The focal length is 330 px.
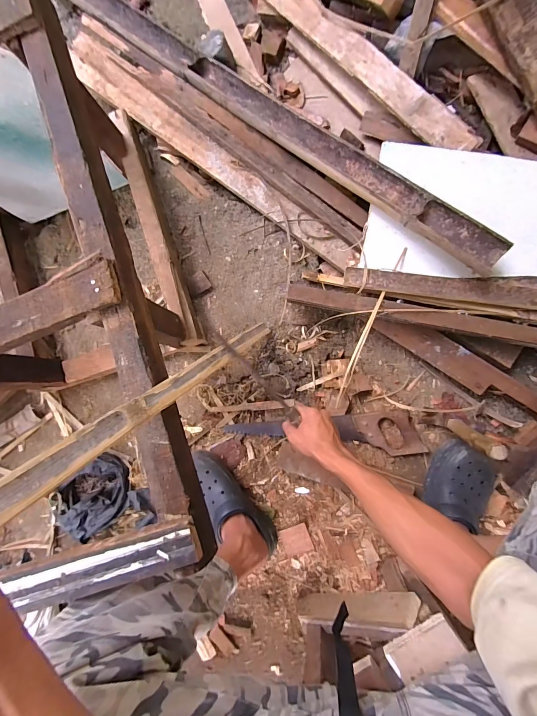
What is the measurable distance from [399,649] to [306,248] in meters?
0.735

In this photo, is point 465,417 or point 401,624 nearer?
point 401,624

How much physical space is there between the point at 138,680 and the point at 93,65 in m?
1.137

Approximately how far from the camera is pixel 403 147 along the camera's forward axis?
0.634 metres

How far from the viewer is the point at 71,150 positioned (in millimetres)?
459

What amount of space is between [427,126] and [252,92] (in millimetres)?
364

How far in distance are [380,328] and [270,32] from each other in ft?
2.432

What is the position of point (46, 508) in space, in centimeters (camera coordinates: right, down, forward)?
(-55.0, 37.3, 80.9)

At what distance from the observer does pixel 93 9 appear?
78.3cm

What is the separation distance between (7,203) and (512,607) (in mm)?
1111

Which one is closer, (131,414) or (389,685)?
(131,414)

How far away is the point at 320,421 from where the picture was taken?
577 millimetres

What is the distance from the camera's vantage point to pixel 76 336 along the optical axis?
32.34 inches

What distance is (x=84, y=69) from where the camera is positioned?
77.7 centimetres

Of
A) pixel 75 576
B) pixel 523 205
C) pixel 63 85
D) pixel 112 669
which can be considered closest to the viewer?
pixel 112 669

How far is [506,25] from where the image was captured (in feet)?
1.893

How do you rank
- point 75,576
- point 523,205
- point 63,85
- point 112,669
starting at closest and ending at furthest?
point 112,669, point 75,576, point 63,85, point 523,205

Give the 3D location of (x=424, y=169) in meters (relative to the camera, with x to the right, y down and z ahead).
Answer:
(0.297, -0.358, 0.633)

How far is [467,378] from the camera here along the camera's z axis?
0.668 m

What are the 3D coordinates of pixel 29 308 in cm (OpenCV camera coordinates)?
(-31.7, -6.5, 43.6)

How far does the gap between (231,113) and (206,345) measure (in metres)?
0.497

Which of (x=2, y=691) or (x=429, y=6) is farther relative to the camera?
(x=429, y=6)

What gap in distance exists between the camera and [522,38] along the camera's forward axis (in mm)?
571
